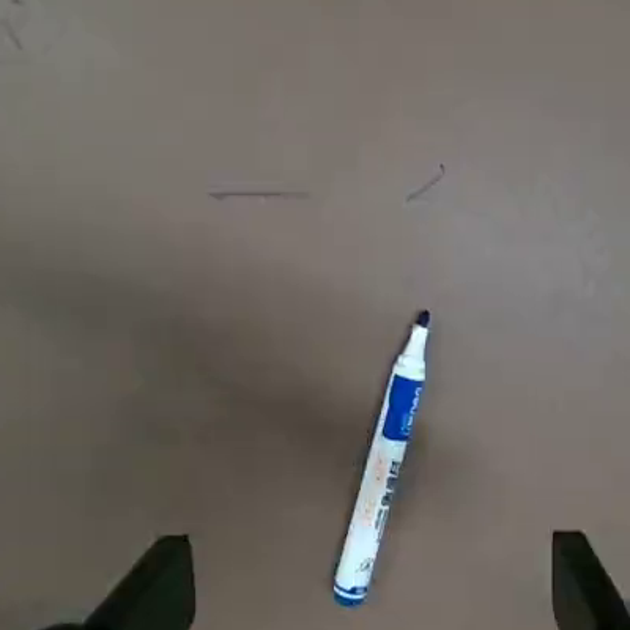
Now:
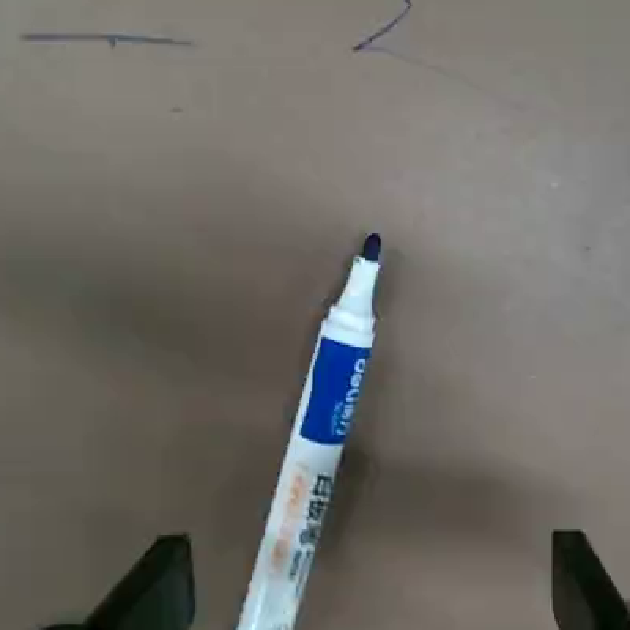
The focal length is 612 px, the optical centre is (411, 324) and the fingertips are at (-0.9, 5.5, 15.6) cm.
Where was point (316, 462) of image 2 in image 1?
[391, 452]
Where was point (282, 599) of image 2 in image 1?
[369, 541]
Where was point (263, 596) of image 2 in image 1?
[357, 539]
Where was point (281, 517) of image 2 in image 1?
[369, 486]
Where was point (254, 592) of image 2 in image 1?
[351, 537]
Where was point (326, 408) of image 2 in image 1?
[398, 419]
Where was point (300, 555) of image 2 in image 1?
[381, 512]
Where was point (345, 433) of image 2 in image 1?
[409, 434]
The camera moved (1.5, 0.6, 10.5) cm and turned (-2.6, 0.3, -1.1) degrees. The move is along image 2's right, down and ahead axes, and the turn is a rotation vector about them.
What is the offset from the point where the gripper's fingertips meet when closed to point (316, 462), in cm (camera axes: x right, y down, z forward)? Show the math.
In image 1: (391, 452)
Lens distortion: small
Corrected for the turn = (391, 452) rotated by (2.6, -0.3, 1.1) degrees = (386, 423)
Parallax in x = 386 - 316 = 70 px
Pixels from centre = 386 - 411 = -25 px
Depth = (focal length * move right - pixels from centre * move ahead) / parallax = (612 * 1.5 - (-25) * 10.5) / 70 = (918 - (-262.5)) / 70 = 1180.5 / 70 = 16.9 cm
Right of the camera = (x - centre x) * depth / focal length = (316 - 411) * 16.9 / 612 = -2.6 cm
Down from the camera = (y - centre y) * depth / focal length = (462 - 324) * 16.9 / 612 = 3.8 cm
Offset = (right, down, depth) - fingertips = (-2.6, 3.8, 16.9) - (-0.9, 5.5, 15.6) = (-1.7, -1.7, 1.3) cm
Between the fingers? no
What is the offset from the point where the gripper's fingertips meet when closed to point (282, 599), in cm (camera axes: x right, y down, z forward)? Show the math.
In image 1: (369, 541)
Lens distortion: small
Corrected for the turn = (369, 541) rotated by (2.6, -0.3, 1.1) degrees = (363, 509)
Parallax in y = 509 - 599 = -90 px
Pixels from centre = 509 - 324 = 185 px
Depth = (focal length * move down - pixels from centre * move ahead) / parallax = (612 * 0.6 - 185 * 10.5) / (-90) = (367.2 - 1942.5) / (-90) = -1575.3 / (-90) = 17.5 cm
Right of the camera = (x - centre x) * depth / focal length = (282 - 411) * 17.5 / 612 = -3.7 cm
Down from the camera = (y - centre y) * depth / focal length = (599 - 324) * 17.5 / 612 = 7.9 cm
Offset = (right, down, depth) - fingertips = (-3.7, 7.9, 17.5) - (-0.9, 5.5, 15.6) = (-2.8, 2.4, 1.9) cm
Between the fingers? no
